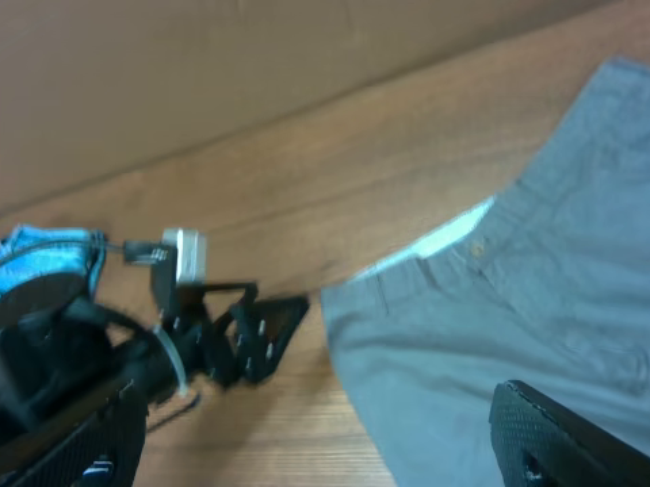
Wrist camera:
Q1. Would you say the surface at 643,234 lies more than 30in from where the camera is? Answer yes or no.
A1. no

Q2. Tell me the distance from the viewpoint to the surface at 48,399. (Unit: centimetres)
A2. about 27.0cm

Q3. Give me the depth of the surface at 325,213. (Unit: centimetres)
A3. about 56.8cm

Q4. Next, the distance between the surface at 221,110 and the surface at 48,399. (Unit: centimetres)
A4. about 47.6cm

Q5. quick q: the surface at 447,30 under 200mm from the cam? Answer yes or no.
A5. no

